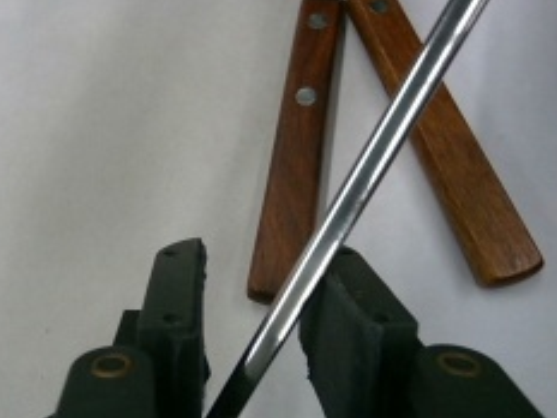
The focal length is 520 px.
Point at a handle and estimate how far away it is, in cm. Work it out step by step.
Position in the image: (286, 224)
Edges: (275, 146), (320, 154)
Apparent span = √((320 − 275)² + (154 − 146)²) = 46 px
True span ≈ 1.3 cm
Depth = focal length × true span ÷ apparent span = 520 × 1.3 ÷ 46 = 14.7 cm
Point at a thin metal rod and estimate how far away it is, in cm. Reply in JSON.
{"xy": [310, 265], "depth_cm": 8.7}
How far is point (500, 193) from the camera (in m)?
0.136
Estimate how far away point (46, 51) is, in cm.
18.5
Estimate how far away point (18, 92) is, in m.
0.182
